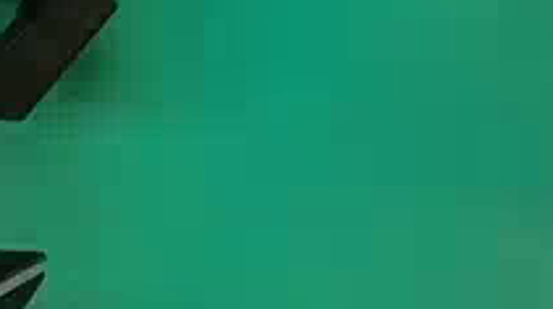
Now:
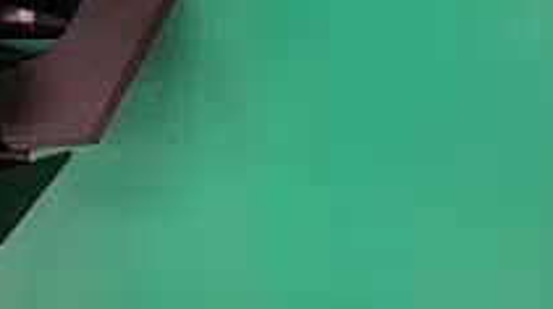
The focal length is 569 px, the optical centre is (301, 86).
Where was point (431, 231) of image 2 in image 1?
[298, 187]
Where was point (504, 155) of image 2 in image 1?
[356, 123]
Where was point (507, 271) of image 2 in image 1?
[360, 215]
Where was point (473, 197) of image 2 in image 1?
[331, 158]
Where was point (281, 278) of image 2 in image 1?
[174, 233]
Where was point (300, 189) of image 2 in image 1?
[187, 158]
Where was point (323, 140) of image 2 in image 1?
[206, 115]
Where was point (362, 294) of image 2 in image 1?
[243, 242]
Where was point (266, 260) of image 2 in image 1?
[160, 219]
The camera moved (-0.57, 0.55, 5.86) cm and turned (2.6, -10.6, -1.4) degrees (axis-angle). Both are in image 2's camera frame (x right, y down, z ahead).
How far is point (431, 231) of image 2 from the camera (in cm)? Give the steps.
Match in image 1: (298, 187)
Lens distortion: small
Corrected for the turn = (298, 187) rotated by (-2.6, 10.6, 1.4) degrees = (402, 217)
Parallax in x = 402 - 431 = -29 px
Pixels from centre = 402 - 301 = 101 px
Depth = (focal length * move right - pixels from centre * move ahead) / parallax = (569 * (-0.57) - 101 * 5.86) / (-29) = (-324.33 - 591.86) / (-29) = -916.19 / (-29) = 31.6 cm
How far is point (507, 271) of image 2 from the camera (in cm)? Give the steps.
Match in image 1: (360, 215)
Lens distortion: small
Corrected for the turn = (360, 215) rotated by (-2.6, 10.6, 1.4) degrees = (467, 251)
Parallax in x = 467 - 507 = -40 px
Pixels from centre = 467 - 301 = 166 px
Depth = (focal length * move right - pixels from centre * move ahead) / parallax = (569 * (-0.57) - 166 * 5.86) / (-40) = (-324.33 - 972.76) / (-40) = -1297.09 / (-40) = 32.4 cm
